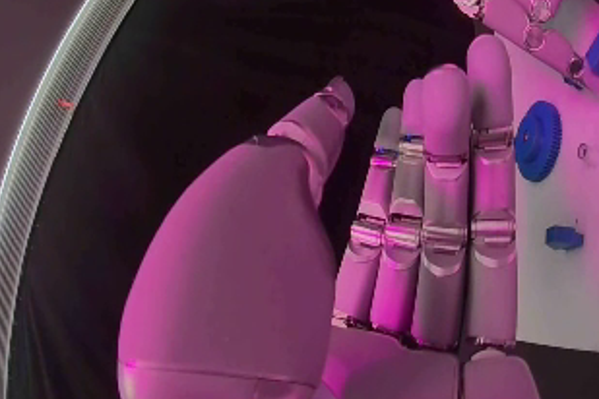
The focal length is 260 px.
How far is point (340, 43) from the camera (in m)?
0.77
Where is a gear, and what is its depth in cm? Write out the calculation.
Pixel: (537, 140)
Opposite edges: (538, 101), (538, 181)
Size in pixels = 181 − 101 = 80 px
True size ≈ 6.1 cm
Distance = focal length × true size ÷ size in pixels = 260 × 6.1 ÷ 80 = 19.8 cm
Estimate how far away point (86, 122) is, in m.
0.91
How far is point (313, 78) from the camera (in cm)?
75.4
